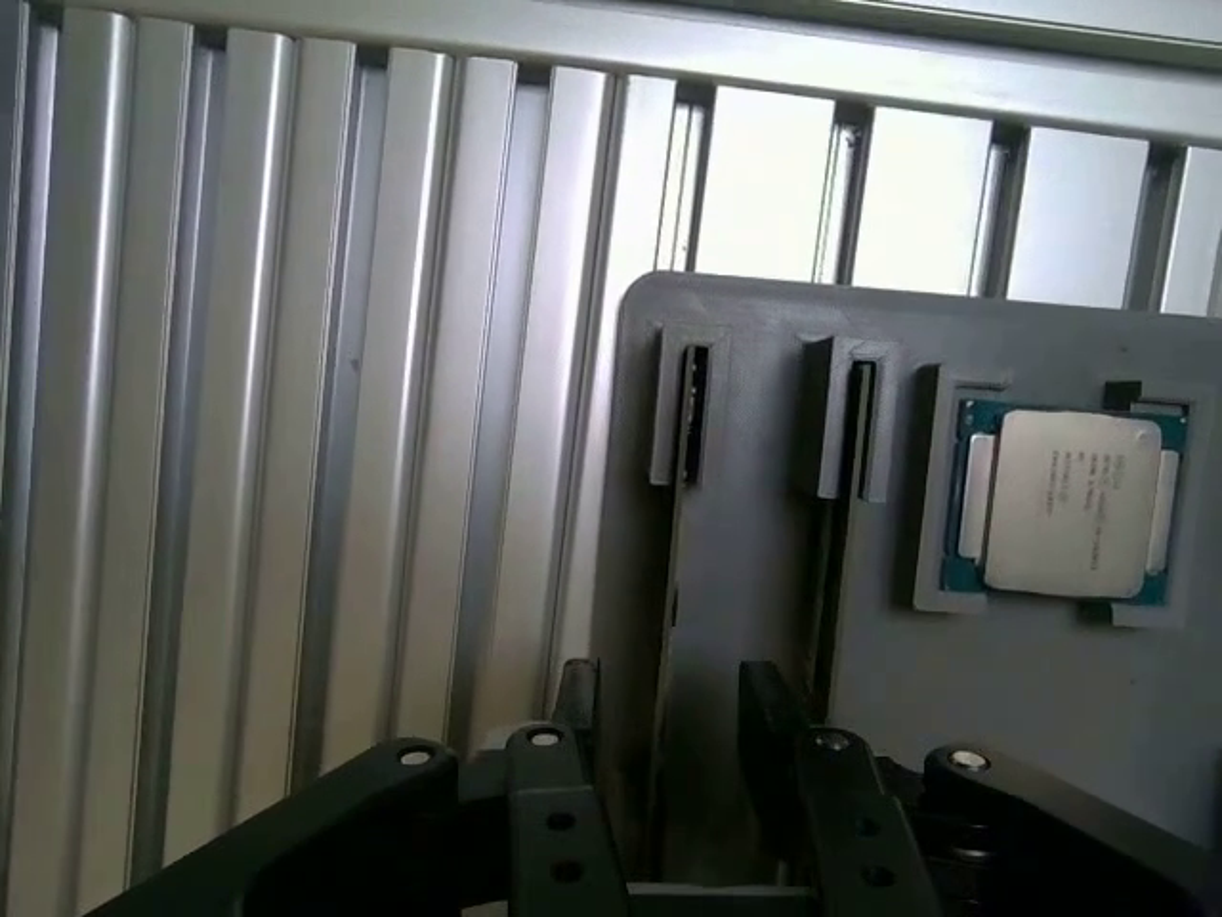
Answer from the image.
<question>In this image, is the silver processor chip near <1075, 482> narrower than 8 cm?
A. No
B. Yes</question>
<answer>B</answer>
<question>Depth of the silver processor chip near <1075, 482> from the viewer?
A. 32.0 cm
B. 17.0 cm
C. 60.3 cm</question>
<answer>B</answer>
